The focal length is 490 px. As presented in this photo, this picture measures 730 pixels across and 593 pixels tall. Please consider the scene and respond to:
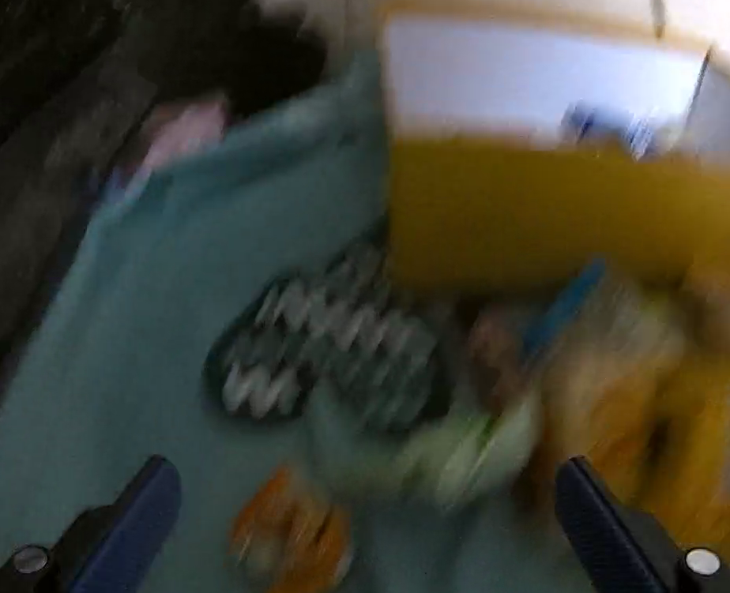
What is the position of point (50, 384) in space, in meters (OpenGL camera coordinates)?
(-0.183, -0.048, -0.237)

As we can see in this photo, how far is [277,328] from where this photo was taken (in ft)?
0.90

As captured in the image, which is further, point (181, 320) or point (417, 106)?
point (417, 106)

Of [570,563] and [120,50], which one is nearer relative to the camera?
[570,563]

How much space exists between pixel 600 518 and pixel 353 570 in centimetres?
14.3

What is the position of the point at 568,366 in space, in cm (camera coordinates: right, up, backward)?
(8.5, -2.9, -19.0)

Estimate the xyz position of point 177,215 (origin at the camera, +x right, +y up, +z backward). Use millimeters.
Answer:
(-140, 62, -342)

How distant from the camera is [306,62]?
37.8 cm

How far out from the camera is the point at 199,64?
380 millimetres

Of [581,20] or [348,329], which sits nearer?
[348,329]

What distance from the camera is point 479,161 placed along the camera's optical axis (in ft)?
0.68

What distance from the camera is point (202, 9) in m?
0.34

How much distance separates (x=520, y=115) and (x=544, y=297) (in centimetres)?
21.9

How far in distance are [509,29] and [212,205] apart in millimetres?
283

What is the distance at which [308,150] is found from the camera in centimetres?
37.6

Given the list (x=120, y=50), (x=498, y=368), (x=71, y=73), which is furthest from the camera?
(x=120, y=50)

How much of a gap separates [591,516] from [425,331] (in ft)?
0.63

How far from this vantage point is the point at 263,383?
257 mm

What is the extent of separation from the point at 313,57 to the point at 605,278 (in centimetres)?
29.3

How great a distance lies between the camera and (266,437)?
0.779 ft

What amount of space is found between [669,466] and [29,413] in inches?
12.69

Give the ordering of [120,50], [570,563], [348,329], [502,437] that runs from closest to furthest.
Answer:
[502,437]
[570,563]
[348,329]
[120,50]

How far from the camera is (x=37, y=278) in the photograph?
247 millimetres
